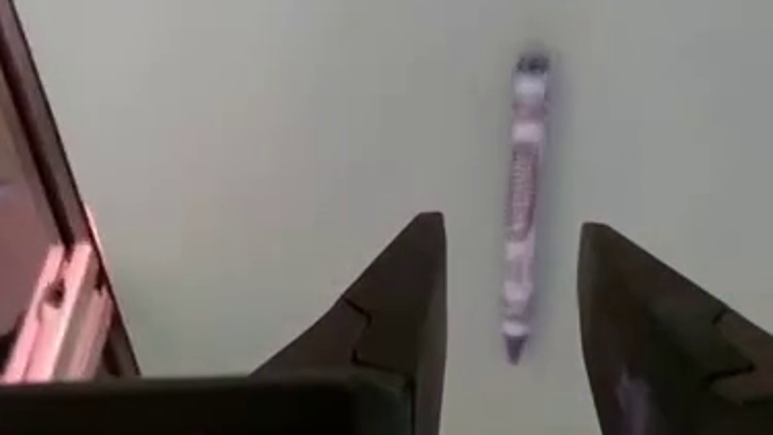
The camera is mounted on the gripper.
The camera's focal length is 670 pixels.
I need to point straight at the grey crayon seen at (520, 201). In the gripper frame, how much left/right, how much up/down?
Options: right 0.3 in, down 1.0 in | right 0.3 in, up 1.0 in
right 0.3 in, down 1.0 in
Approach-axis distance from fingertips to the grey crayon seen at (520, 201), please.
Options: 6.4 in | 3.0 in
3.0 in
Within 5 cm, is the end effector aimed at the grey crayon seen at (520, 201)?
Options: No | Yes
Yes
